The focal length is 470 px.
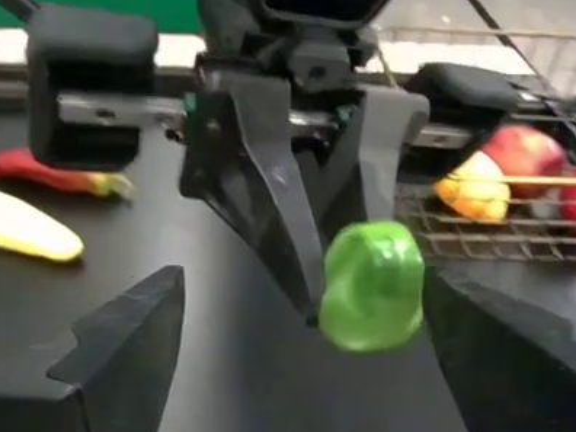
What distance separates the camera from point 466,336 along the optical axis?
0.291 ft

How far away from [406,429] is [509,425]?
0.263 metres

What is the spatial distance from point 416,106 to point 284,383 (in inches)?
8.86

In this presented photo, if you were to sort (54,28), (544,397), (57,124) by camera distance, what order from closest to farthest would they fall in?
(544,397) → (54,28) → (57,124)

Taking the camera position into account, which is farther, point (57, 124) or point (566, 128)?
point (566, 128)

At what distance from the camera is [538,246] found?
1.446 ft

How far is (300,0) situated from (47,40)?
8.5 cm

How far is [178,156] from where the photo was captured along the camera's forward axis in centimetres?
47.9

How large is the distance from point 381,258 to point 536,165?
375 mm

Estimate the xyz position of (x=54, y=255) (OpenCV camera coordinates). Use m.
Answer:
(-0.184, 0.031, 0.366)

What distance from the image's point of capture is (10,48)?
581 mm

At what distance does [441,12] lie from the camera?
263.3 cm

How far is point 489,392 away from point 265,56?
0.130 metres

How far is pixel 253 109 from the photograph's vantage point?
0.486ft

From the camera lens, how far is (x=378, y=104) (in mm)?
165

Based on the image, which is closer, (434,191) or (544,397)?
(544,397)

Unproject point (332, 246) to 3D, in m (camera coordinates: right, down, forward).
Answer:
(0.013, 0.009, 0.137)

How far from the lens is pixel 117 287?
0.366 metres

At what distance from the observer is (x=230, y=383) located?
32.3 centimetres

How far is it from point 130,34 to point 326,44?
0.070 meters

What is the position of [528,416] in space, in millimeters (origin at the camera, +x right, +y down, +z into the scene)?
(36, 30, 72)

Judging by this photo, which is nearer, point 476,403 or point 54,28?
point 476,403

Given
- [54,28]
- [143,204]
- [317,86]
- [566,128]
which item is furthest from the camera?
[566,128]
